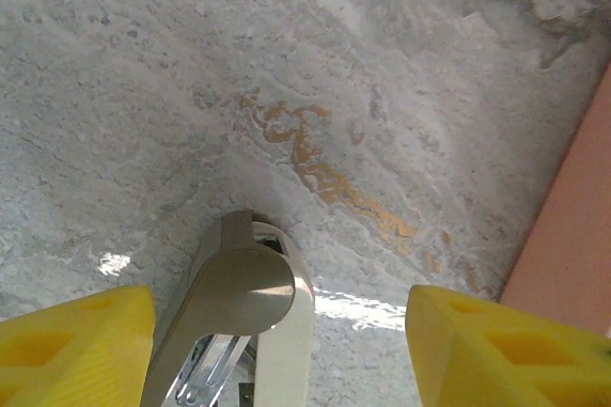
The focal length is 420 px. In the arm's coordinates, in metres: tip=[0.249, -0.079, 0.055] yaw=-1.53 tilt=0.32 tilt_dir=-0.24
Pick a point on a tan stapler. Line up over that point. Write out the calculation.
Tan stapler: at (237, 295)
Going straight down, the gripper lands at: (274, 279)
Gap right in the picture ~ -0.010 m
Gap up in the picture ~ -0.004 m
Picture right, in the arm's axes = (cos(yaw), sin(yaw)) = (cos(-1.53), sin(-1.53)) = (0.041, -0.999)
Picture up, in the arm's axes = (-sin(yaw), cos(yaw)) = (0.999, 0.041)
Move = gap right * picture right + gap up * picture up = -0.010 * (0.041, -0.999) + (-0.004) * (0.999, 0.041) = (-0.004, 0.010) m
New position = tip + move = (0.249, -0.079) + (-0.004, 0.010) = (0.245, -0.069) m
Length of the move = sqrt((-0.004)**2 + 0.010**2) = 0.011 m
Lined up already (within 0.02 m)? 0.011 < 0.02, so yes
